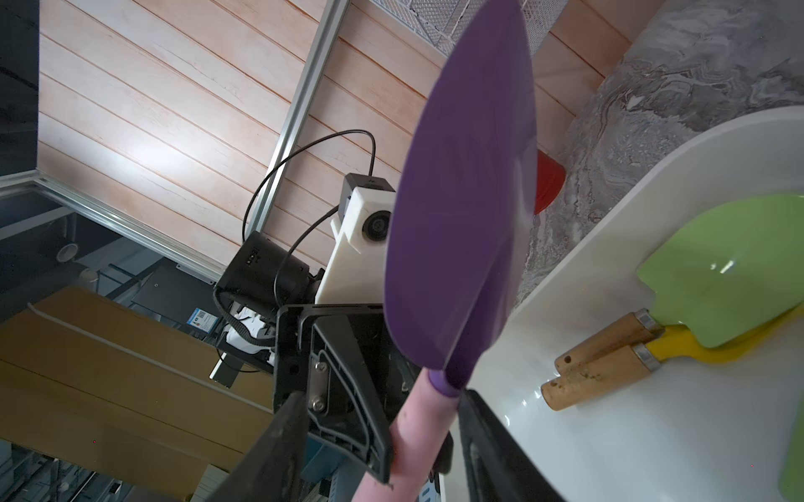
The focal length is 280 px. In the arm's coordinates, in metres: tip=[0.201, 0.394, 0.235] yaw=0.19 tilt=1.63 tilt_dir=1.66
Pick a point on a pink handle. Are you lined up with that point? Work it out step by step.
Pink handle: pixel (420, 427)
Where the gripper would land if it went straight down: (420, 423)
Error right in the picture ~ -0.003 m
Error up in the picture ~ 0.002 m
Picture right, in the arm's axes = (cos(yaw), sin(yaw)) = (cos(0.19), sin(0.19)) = (0.982, 0.189)
Picture up, in the arm's axes = (-sin(yaw), cos(yaw)) = (-0.189, 0.982)
Move = error right * picture right + error up * picture up = -0.003 * (0.982, 0.189) + 0.002 * (-0.189, 0.982) = (-0.003, 0.001) m
Target = tip + move = (0.201, 0.394) + (-0.003, 0.001) = (0.198, 0.395) m
Length of the move = sqrt((-0.003)**2 + 0.001**2) = 0.003 m
Lined up (within 0.02 m)? 0.003 < 0.02, so yes
